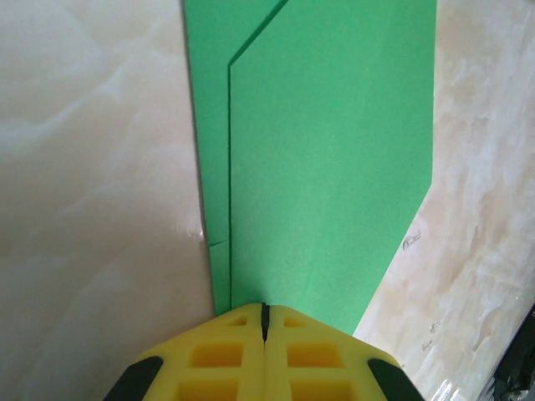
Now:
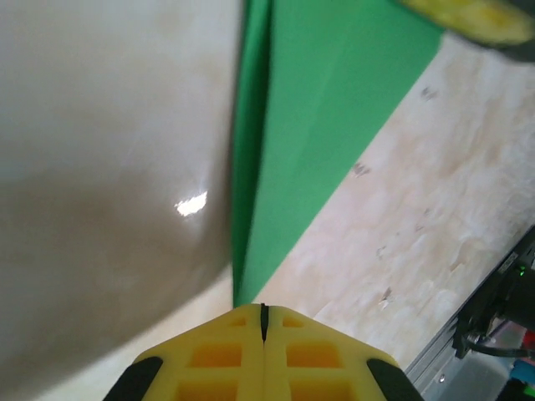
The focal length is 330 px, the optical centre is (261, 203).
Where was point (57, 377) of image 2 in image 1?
out of view
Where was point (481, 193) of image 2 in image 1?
[494, 271]
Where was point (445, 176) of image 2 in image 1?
[448, 287]
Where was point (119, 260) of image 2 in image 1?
out of view
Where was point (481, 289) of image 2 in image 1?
[517, 341]
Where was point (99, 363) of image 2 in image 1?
out of view
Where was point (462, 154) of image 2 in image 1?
[463, 258]
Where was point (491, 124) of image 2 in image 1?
[491, 212]
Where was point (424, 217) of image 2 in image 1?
[430, 334]
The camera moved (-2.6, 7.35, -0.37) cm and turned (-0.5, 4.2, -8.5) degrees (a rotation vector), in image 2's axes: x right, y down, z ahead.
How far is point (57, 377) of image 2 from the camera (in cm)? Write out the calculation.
In image 1: out of view, so can't triangulate
Depth: about 8.1 cm
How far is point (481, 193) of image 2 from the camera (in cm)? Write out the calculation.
In image 1: (494, 271)
Lens distortion: small
Corrected for the turn = (494, 271) rotated by (0.5, -4.2, 8.5) degrees = (448, 295)
Shift in y = 295 - 193 = 102 px
Pixels from centre = 295 - 203 = 92 px
Depth = (focal length * move down - pixels from centre * move ahead) / shift = (330 * 7.35 - 92 * (-0.37)) / 102 = (2425.5 - (-34.04)) / 102 = 2459.54 / 102 = 24.1 cm
